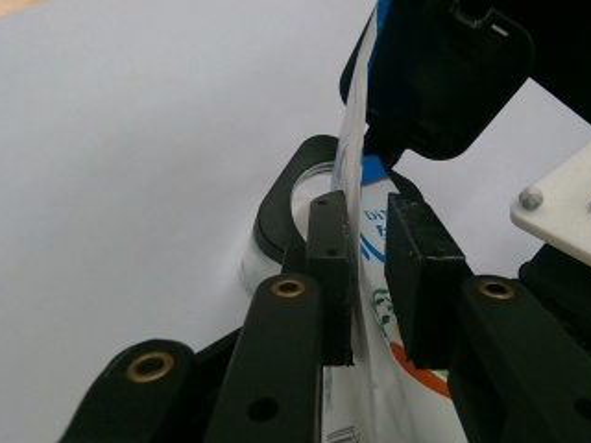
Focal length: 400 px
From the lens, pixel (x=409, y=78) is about 18.5 centimeters away.
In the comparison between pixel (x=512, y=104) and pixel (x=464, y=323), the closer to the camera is pixel (x=464, y=323).
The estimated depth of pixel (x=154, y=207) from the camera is 25.9 centimeters.
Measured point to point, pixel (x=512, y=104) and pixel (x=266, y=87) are 25.4 centimeters apart.
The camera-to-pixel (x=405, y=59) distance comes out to 18.1 centimeters.
